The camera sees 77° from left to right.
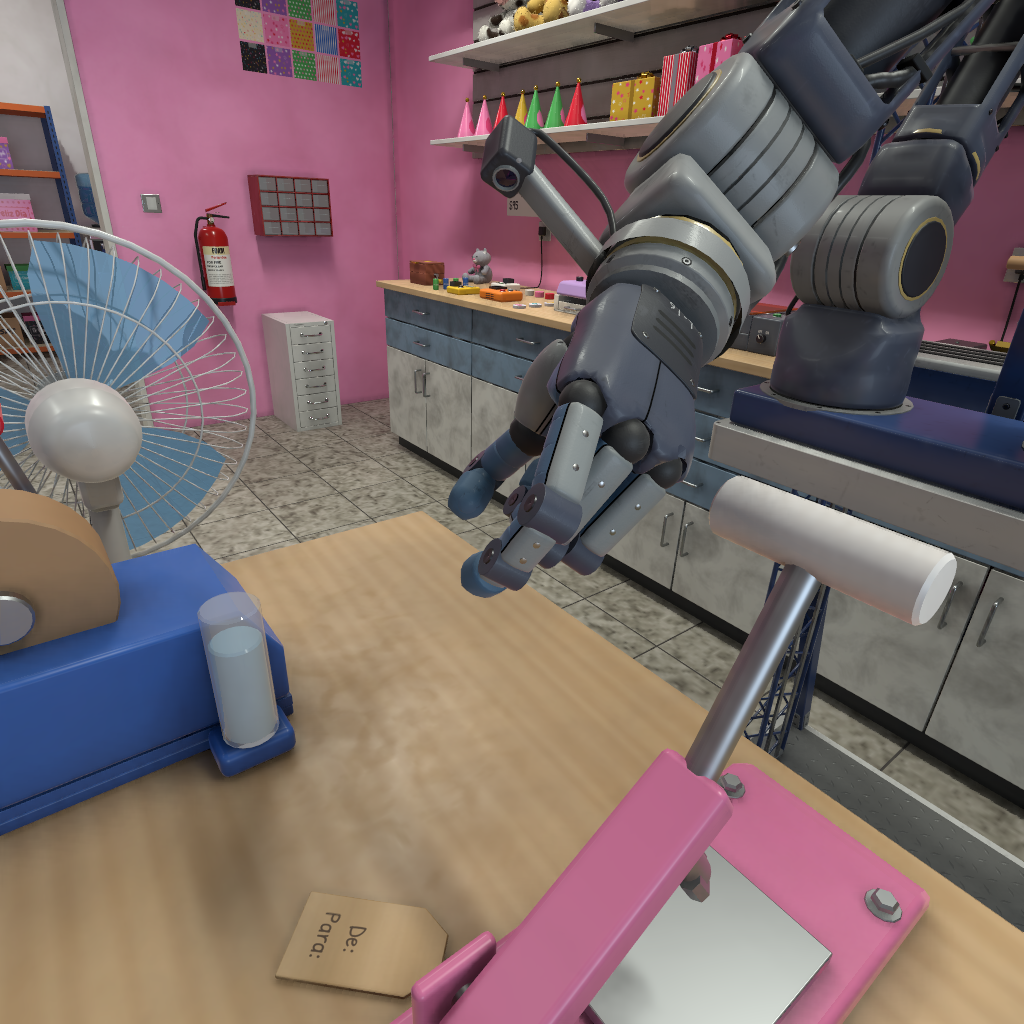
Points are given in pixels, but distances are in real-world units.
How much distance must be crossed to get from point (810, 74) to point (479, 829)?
1.387 feet

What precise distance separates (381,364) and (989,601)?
375.3cm

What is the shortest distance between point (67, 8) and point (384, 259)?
1831 mm

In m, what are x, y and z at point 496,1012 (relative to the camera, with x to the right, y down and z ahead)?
(-0.005, 0.165, 0.212)

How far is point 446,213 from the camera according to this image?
3.64 meters

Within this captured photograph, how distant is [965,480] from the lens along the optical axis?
0.58m

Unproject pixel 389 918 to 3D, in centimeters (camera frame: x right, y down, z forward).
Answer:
(-6.5, 21.6, 34.0)

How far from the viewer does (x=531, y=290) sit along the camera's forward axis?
2.87 m

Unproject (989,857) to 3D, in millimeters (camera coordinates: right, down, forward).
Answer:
(876, 634, 1176)

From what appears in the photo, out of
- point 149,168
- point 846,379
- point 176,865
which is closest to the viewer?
point 176,865

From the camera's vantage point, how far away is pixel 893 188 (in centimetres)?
65.8

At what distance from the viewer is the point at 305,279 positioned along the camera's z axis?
3.88 metres

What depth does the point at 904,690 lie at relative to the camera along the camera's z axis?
5.259 feet

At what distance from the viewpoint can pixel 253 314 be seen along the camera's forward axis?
12.366 feet

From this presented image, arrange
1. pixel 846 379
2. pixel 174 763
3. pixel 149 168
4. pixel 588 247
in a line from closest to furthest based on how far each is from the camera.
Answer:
pixel 588 247
pixel 174 763
pixel 846 379
pixel 149 168

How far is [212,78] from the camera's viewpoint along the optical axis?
3.25 metres

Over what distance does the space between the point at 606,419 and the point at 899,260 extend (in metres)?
0.59

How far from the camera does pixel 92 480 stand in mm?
673

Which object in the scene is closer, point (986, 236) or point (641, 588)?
point (986, 236)

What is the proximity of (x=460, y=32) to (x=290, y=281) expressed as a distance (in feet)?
5.26

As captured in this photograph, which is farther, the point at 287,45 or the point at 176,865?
the point at 287,45

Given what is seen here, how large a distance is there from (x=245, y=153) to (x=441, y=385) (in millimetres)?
1783

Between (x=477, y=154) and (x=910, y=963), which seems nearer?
(x=910, y=963)
